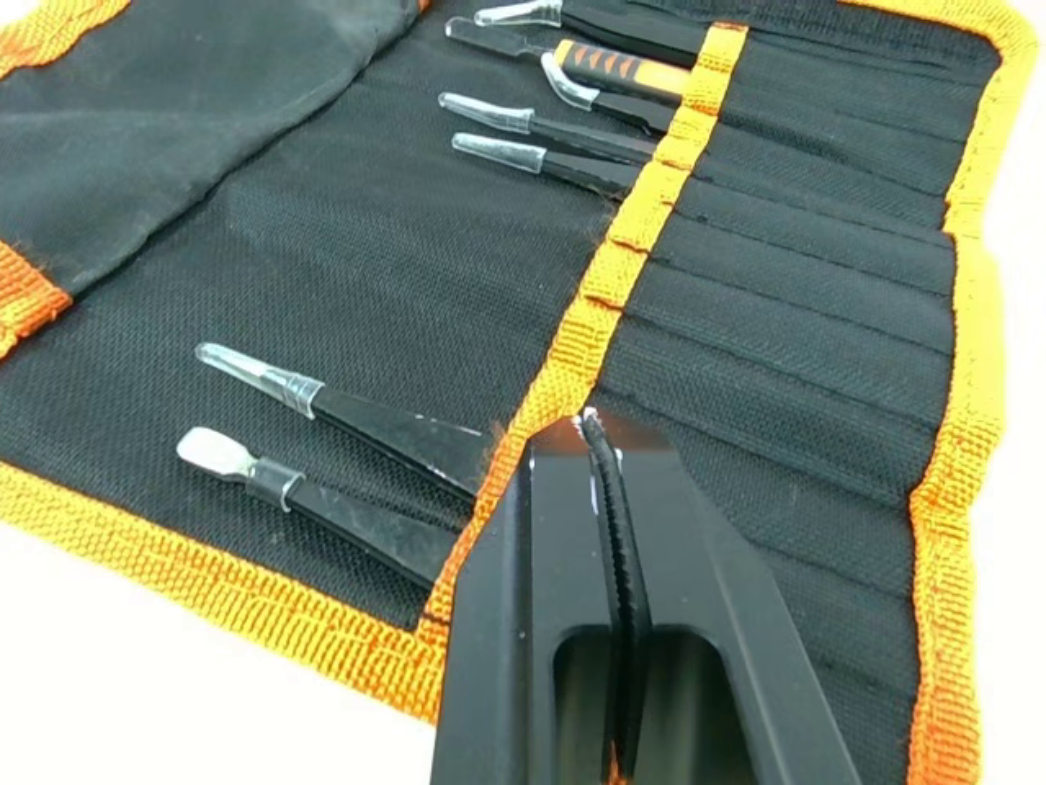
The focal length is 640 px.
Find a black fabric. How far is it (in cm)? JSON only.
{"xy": [394, 269], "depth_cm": 13.0}
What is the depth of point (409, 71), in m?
0.17
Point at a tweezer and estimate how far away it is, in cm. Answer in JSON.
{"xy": [623, 148], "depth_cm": 15.4}
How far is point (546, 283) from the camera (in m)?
0.13
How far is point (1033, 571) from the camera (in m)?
0.10
